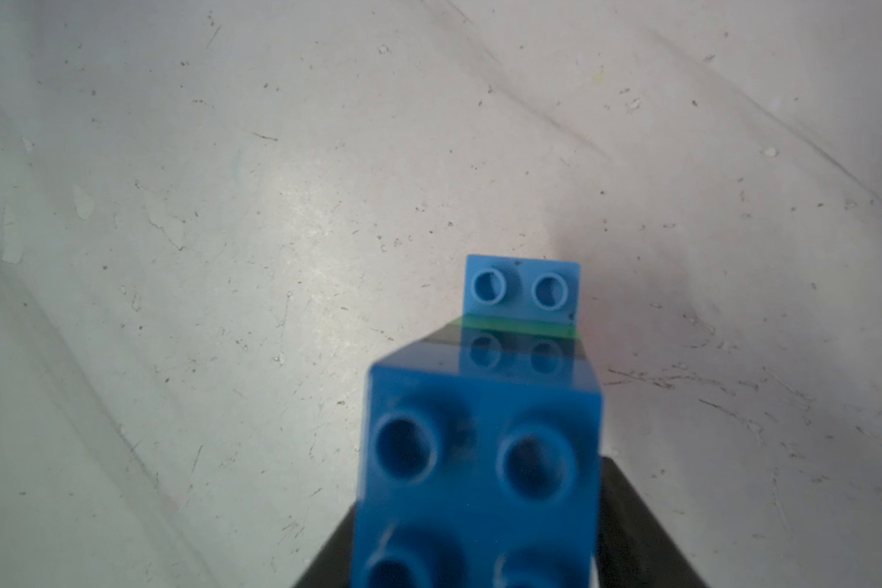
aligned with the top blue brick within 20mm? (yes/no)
No.
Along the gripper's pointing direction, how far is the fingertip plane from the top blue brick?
34mm.
